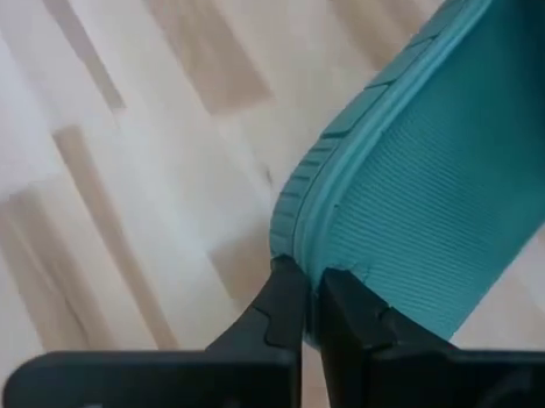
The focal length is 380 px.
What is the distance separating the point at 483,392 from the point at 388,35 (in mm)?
314

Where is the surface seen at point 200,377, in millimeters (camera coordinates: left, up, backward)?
(7, -16, -35)

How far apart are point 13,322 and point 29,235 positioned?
1.63 inches

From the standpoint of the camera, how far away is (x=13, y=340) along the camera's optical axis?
0.168m

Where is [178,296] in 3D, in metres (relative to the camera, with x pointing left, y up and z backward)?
(0.048, -0.048, -0.193)

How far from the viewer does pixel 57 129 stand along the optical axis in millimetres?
206

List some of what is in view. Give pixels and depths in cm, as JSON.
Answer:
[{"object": "ribbed sole", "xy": [446, 193], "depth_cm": 15.6}]

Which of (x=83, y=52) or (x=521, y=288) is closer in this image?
(x=83, y=52)

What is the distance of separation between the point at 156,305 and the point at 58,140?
0.343ft

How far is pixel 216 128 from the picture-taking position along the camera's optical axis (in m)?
0.232

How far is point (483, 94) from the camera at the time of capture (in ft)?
0.546

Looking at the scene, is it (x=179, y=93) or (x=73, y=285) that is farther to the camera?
(x=179, y=93)

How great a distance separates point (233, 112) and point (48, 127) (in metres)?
0.105

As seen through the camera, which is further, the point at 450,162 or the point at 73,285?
the point at 73,285

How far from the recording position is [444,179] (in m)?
0.155

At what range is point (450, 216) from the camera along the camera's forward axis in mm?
158

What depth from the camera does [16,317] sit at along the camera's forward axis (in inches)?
6.74

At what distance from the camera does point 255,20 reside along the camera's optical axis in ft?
0.885
